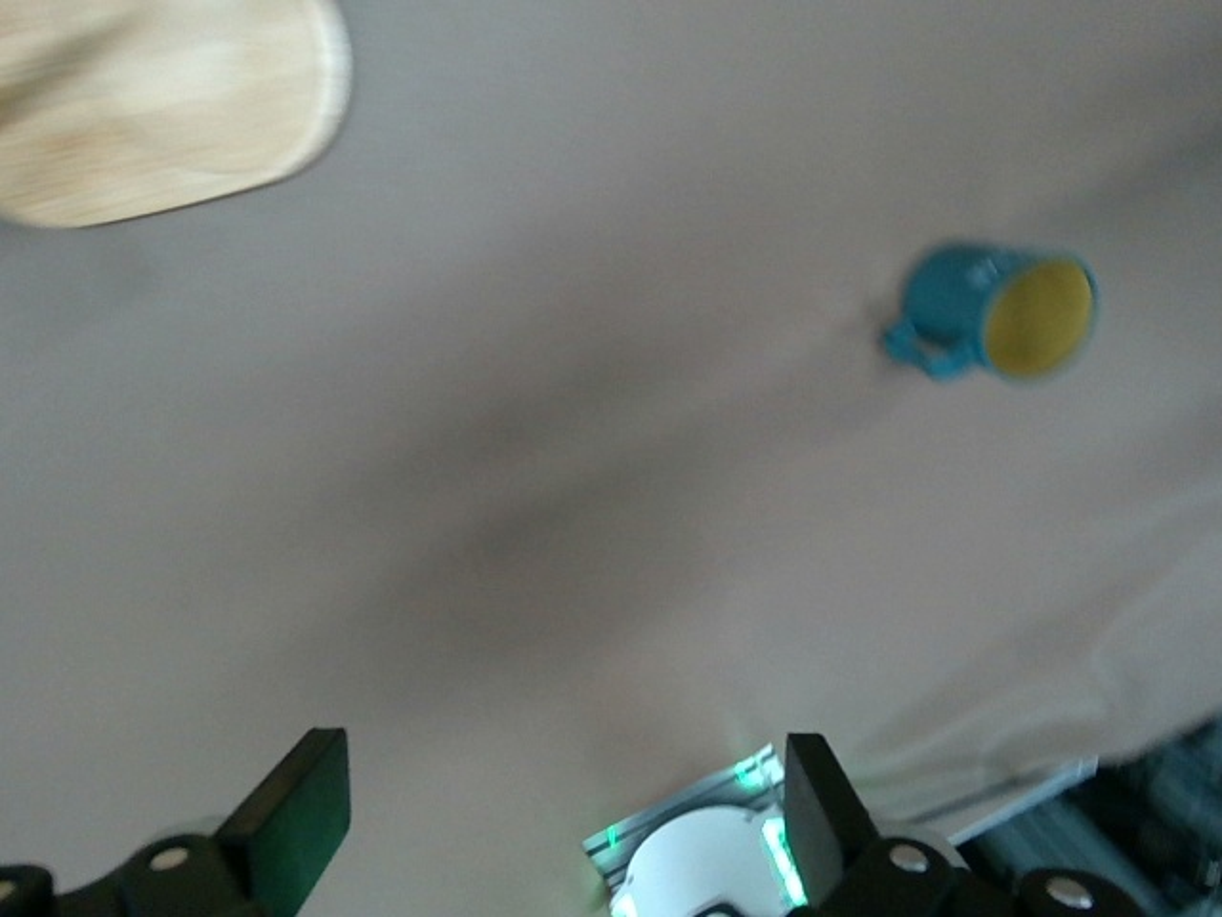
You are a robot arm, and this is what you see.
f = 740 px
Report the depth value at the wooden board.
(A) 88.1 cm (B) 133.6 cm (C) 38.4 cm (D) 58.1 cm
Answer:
C
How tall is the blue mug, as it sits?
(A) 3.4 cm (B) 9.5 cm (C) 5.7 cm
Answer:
B
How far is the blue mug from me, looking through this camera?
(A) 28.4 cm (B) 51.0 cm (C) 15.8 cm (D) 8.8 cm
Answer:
B
